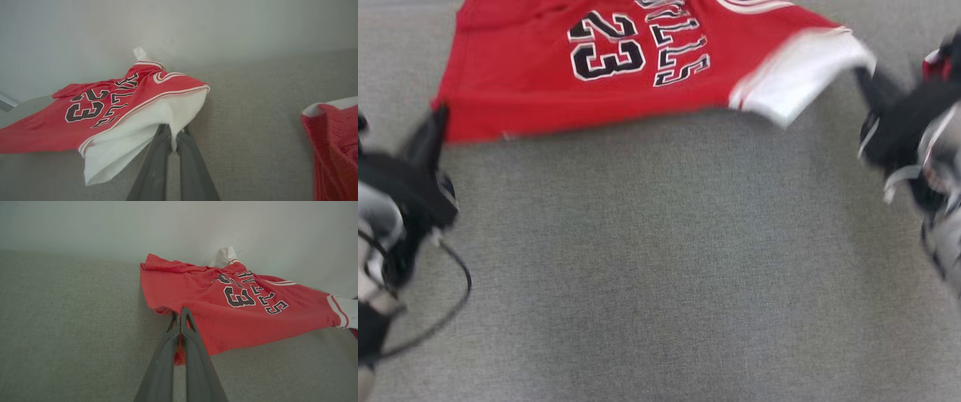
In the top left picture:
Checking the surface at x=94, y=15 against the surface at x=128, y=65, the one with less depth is the surface at x=94, y=15.
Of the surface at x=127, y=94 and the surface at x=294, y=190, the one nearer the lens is the surface at x=294, y=190.
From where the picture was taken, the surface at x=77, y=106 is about 28 cm away.
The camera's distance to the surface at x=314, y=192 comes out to 11 cm.
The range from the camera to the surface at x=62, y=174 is 20 cm.
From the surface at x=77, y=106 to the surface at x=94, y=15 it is 23 cm.
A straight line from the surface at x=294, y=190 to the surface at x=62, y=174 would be 29 cm long.
